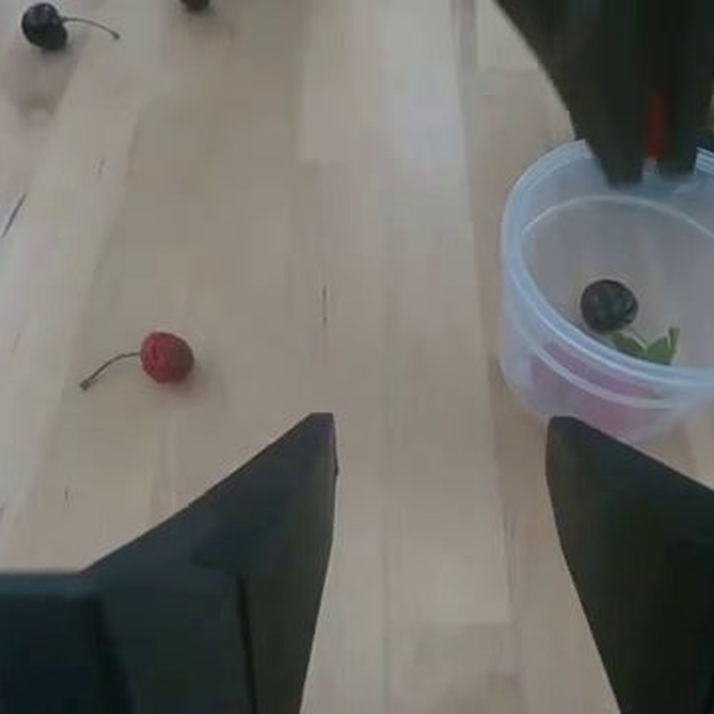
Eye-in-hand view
<question>If this image were rotated a full 360 degrees, on which side of the stemmed red fruit at <163, 357> would the dark fruit at <605, 304> be, left or right?
1: right
2: left</question>
<answer>1</answer>
<question>If every pixel's x is replaced by image width minus x, does the dark fruit at <605, 304> then sit to the right or left of the stemmed red fruit at <163, 357>?
1: left
2: right</question>
<answer>1</answer>
